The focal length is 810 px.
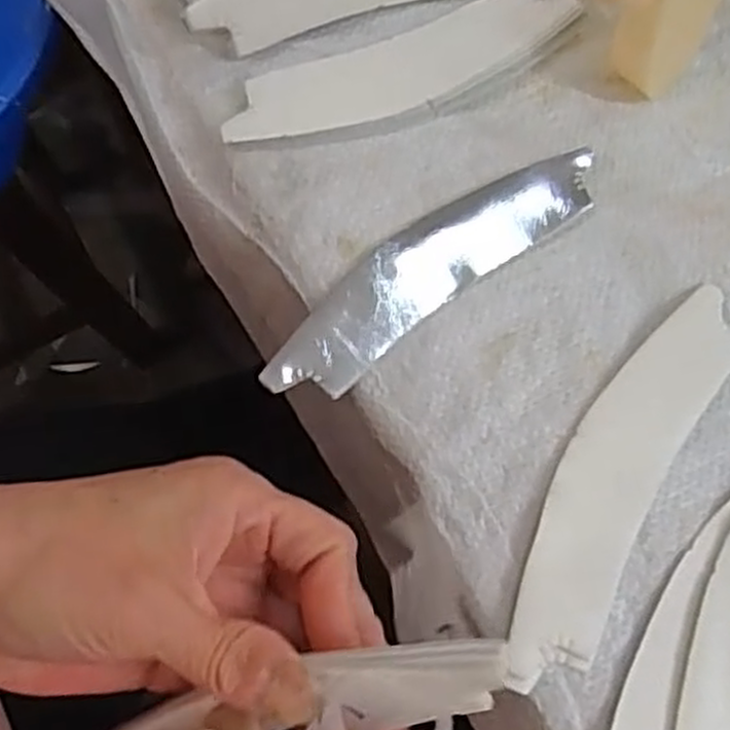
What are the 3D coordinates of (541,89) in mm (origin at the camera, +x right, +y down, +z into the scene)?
(77, -119, 350)

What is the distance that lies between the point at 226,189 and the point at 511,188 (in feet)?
0.391

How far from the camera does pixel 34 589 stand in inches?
7.96

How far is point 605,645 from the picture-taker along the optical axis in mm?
274

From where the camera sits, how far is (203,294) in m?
1.066

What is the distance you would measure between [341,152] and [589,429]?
0.151 meters

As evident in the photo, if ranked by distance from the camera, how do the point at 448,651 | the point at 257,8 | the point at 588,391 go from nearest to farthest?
the point at 448,651, the point at 588,391, the point at 257,8

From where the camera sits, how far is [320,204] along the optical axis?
0.327 metres

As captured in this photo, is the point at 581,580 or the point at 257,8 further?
the point at 257,8

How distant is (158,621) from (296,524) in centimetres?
4.9

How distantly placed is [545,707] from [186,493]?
0.139 meters

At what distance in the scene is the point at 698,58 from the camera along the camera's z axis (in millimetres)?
356

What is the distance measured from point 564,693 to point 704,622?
0.176ft

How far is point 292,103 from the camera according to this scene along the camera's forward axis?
0.333 meters

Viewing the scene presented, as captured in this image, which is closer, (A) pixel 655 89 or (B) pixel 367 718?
(B) pixel 367 718

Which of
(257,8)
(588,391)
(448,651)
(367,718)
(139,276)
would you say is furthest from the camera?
(139,276)

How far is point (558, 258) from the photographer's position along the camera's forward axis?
1.056 feet

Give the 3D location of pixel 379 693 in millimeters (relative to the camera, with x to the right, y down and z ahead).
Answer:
(4, 85, 209)

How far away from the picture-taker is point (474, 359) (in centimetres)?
30.7

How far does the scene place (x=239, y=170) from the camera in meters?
0.337

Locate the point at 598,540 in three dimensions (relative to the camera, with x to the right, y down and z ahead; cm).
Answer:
(8.1, 6.1, 28.0)

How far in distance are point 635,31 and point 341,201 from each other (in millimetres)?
133

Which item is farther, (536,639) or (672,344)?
(672,344)
